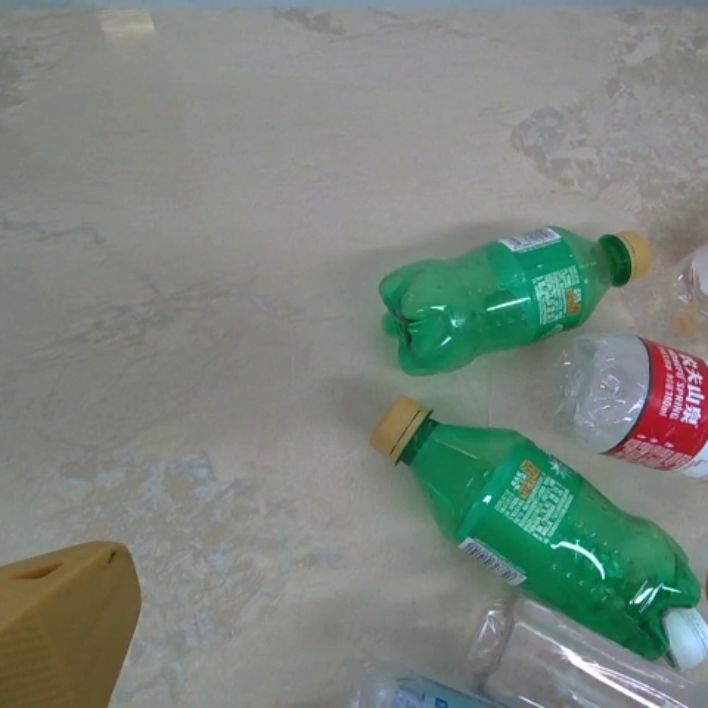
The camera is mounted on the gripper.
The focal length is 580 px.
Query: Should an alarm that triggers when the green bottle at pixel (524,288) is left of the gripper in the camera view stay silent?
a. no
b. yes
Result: b
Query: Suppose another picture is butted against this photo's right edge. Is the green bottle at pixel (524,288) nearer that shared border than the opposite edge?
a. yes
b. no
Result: a
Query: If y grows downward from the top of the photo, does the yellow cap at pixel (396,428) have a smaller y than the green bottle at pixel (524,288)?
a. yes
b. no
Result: b
